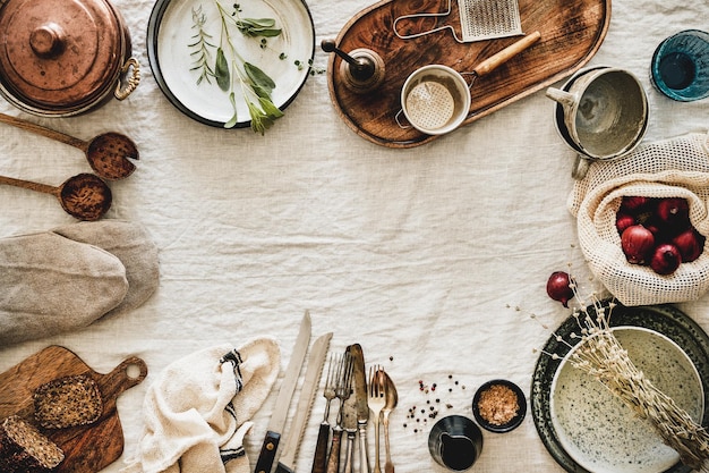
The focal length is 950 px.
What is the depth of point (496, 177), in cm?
142.4
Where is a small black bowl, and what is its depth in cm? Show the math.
Pixel: (511, 421)
Opposite edges: (472, 407), (526, 407)
Size in pixels = 526 - 472 = 54 px
Actual size ≈ 7.7 cm
Depth = focal length * actual size / size in pixels = 950 * 7.7 / 54 = 135.5 cm
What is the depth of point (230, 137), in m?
1.431
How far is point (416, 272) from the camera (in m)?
1.431
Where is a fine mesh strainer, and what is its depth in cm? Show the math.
Pixel: (449, 91)
Opposite edges: (398, 123), (539, 33)
Size in pixels = sqrt((539 - 398)^2 + (123 - 33)^2) = 167 px
Actual size ≈ 24.5 cm
Depth = focal length * actual size / size in pixels = 950 * 24.5 / 167 = 139.4 cm
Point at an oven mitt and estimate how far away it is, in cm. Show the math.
Pixel: (126, 252)
Opposite edges: (88, 221), (154, 290)
Size in pixels = sqrt((154 - 88)^2 + (290 - 221)^2) = 95 px
Actual size ≈ 14.2 cm
Depth = focal length * actual size / size in pixels = 950 * 14.2 / 95 = 142.0 cm
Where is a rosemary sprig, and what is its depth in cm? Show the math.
Pixel: (201, 47)
Opposite edges: (197, 7), (204, 79)
Size in pixels = sqrt((204 - 197)^2 + (79 - 7)^2) = 72 px
Actual size ≈ 10.8 cm
Depth = focal length * actual size / size in pixels = 950 * 10.8 / 72 = 142.5 cm
